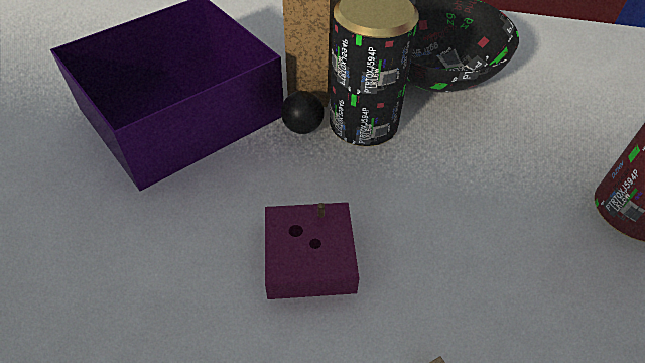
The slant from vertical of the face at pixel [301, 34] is 0°.
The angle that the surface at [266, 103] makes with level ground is 90°.
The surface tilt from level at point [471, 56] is 42°.
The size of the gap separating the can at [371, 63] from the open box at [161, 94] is 4 cm.
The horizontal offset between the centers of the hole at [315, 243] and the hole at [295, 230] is 2 cm.
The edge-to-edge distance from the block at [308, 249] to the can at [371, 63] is 8 cm.
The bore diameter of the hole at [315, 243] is 1 cm.
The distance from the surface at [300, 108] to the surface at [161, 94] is 16 cm.
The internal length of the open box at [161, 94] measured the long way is 15 cm.
